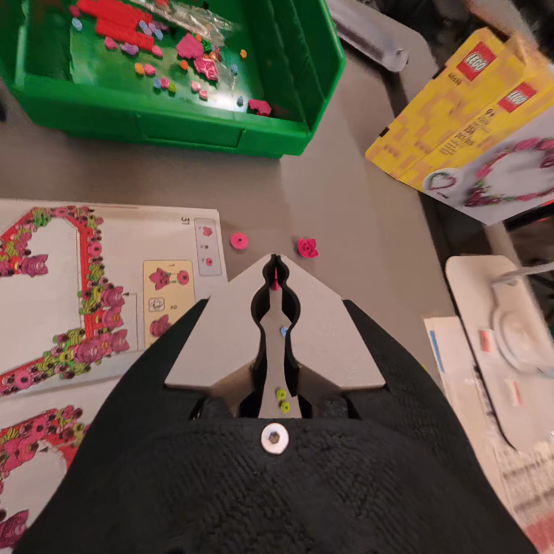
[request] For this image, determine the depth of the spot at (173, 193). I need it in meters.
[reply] About 0.202 meters.
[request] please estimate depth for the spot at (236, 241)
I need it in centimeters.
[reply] About 20.6 centimeters.
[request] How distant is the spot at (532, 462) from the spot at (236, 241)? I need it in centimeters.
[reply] About 39.6 centimeters.
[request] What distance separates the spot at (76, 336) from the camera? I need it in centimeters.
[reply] About 14.1 centimeters.
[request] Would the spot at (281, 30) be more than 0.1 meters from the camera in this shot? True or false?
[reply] True.
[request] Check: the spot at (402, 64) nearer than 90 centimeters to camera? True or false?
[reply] True.
